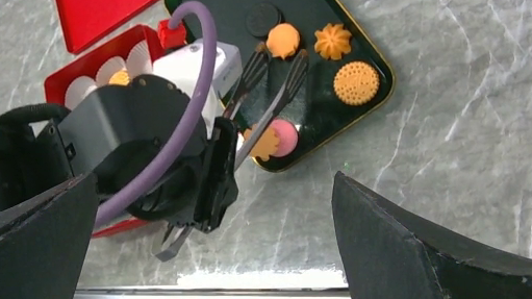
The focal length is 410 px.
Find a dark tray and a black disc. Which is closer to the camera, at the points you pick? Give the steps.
Dark tray: pixel (356, 29), depth: about 44.9 cm
Black disc: pixel (262, 18), depth: about 51.7 cm
Comparison: 44.9 < 51.7
Closer to the camera: dark tray
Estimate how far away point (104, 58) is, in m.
0.60
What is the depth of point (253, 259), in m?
0.49
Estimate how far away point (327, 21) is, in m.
0.48
